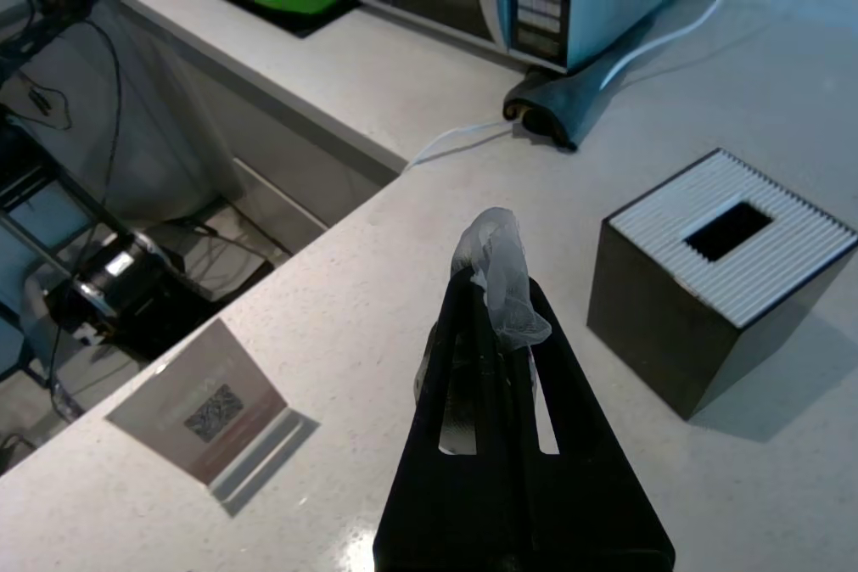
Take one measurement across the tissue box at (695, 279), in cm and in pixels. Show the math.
Actual size ≈ 19.1 cm
Edges: (620, 356), (784, 188)
Size in the image = sqrt((784 - 620)^2 + (356 - 188)^2) = 235 px
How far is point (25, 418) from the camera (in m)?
1.592
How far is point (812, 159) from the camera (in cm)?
64.3
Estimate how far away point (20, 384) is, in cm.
166.6
